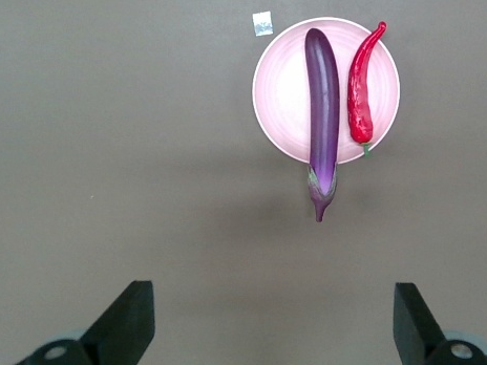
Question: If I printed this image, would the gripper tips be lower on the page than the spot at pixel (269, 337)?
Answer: No.

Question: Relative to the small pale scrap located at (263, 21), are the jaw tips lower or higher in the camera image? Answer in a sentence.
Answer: The jaw tips are lower in the camera image.

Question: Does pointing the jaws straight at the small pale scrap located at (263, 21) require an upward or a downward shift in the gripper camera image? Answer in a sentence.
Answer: Move up in the image.

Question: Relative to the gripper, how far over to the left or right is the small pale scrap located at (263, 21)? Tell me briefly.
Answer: Approximately 0.041 meters to the left.

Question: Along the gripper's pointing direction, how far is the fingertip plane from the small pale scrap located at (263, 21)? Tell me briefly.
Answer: Approximately 0.407 meters.

